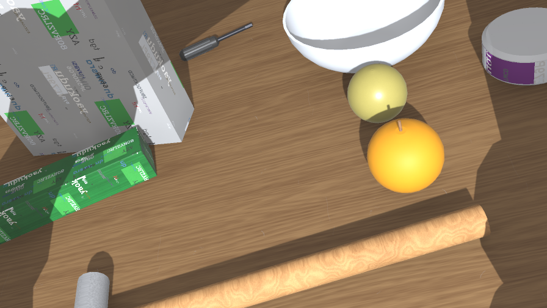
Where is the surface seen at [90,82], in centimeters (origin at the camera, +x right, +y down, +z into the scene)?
(-18.7, -7.3, 57.5)

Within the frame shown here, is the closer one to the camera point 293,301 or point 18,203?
point 293,301

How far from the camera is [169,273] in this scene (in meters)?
0.495

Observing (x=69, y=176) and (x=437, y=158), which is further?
(x=69, y=176)

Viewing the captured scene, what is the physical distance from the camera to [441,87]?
565 millimetres

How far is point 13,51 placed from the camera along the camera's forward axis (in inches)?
22.06

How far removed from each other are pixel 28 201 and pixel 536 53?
50.3 cm

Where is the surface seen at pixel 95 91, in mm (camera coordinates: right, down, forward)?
(-184, -64, 584)

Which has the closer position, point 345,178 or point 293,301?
point 293,301

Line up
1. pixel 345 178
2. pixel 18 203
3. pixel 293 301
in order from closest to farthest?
1. pixel 293 301
2. pixel 345 178
3. pixel 18 203

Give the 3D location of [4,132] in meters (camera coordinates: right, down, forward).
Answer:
(-0.351, -0.028, 0.737)

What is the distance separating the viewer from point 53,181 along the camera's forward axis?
0.572 m

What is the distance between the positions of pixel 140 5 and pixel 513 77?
1.200 ft

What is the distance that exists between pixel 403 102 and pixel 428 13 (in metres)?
0.147

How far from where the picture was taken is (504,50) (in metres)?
0.524

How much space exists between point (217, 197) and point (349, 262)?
0.167m

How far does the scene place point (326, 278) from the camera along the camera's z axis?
1.408 ft

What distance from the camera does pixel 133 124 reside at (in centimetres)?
61.1

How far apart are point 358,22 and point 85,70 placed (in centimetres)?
31.8

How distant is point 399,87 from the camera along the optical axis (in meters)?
0.519

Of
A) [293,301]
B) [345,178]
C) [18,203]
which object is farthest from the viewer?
[18,203]

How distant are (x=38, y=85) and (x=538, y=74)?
49.3cm

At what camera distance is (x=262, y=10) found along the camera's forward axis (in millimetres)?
772
